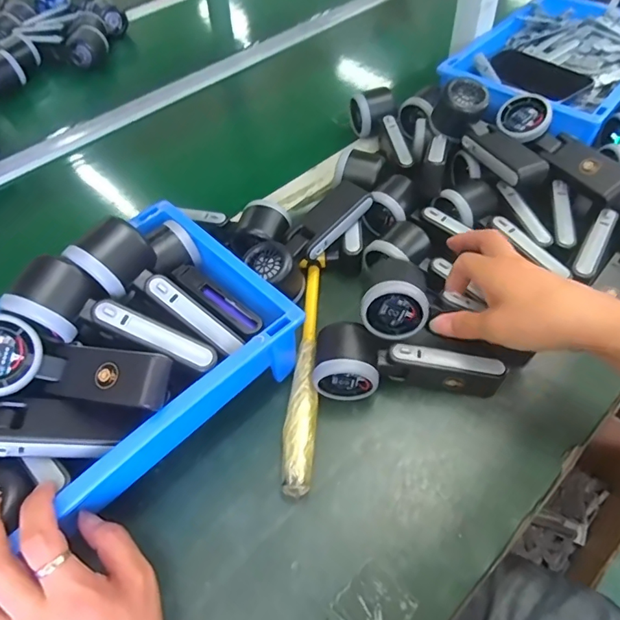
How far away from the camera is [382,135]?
64.1 centimetres

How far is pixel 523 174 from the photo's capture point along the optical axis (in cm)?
48.8

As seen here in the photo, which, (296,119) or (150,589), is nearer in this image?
(150,589)

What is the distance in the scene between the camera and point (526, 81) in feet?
2.21

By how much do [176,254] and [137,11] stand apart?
0.95 metres

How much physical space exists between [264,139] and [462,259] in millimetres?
1124

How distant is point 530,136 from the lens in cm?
53.4

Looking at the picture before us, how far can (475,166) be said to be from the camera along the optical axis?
54.3cm

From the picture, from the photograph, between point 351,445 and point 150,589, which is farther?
point 351,445

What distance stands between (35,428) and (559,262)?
48.5 centimetres

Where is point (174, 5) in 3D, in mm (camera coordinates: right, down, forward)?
(-315, -706, 1091)

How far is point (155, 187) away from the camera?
4.866ft

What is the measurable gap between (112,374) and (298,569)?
20.7cm

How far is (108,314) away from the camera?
0.36 metres

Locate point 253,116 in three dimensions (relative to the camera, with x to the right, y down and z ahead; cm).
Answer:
(-16.3, -55.6, 135.2)

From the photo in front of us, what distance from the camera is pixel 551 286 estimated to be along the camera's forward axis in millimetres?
357

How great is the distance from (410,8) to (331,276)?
5.078 feet

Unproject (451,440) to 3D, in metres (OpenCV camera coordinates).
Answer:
(0.123, 0.114, 0.410)

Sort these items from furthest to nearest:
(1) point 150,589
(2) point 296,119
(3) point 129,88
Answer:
1. (2) point 296,119
2. (3) point 129,88
3. (1) point 150,589

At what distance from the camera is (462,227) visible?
50.9cm

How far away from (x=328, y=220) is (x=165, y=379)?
9.53 inches

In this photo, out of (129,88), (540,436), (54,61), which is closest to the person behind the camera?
(540,436)

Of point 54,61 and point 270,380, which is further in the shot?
point 54,61
